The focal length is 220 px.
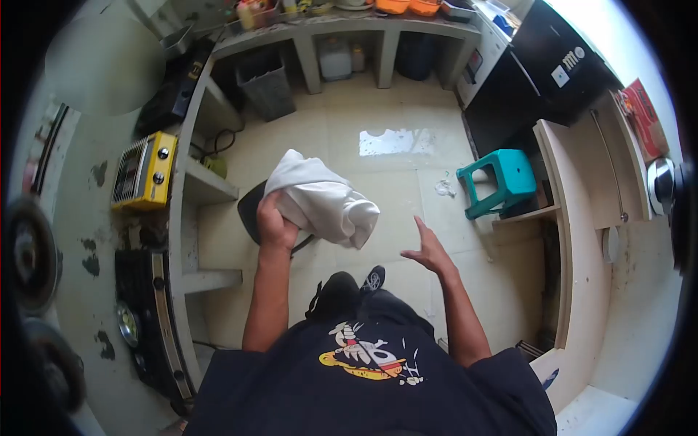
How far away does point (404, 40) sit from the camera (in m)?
1.257

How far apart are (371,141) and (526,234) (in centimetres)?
139.1

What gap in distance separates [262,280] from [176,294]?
77.4 cm

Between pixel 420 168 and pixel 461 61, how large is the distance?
97.1cm

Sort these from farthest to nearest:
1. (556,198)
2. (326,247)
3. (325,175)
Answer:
(326,247), (556,198), (325,175)

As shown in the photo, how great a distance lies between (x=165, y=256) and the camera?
69.0cm

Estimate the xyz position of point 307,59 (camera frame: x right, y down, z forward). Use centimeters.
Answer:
(-28.8, -111.3, 123.2)

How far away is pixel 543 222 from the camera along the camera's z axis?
123.3 cm

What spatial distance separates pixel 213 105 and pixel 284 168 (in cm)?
145.8

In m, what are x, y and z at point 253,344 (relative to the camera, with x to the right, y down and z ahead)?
(-0.165, 0.214, 0.316)

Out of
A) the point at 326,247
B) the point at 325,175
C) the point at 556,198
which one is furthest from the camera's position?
the point at 326,247

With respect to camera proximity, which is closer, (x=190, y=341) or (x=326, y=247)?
(x=190, y=341)

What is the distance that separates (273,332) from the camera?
33.0 cm

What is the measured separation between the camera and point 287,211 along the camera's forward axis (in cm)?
39.6

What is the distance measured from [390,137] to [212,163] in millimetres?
1285

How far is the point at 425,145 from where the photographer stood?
151.7cm

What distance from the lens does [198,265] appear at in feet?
4.709

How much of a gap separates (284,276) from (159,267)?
722 millimetres

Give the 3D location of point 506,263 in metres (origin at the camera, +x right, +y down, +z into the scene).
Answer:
(1.175, 0.318, 1.340)

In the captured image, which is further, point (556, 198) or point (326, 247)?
point (326, 247)

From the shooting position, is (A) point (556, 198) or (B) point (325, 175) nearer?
(B) point (325, 175)

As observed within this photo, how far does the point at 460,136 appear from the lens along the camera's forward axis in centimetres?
149.8

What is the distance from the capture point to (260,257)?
1.174 feet
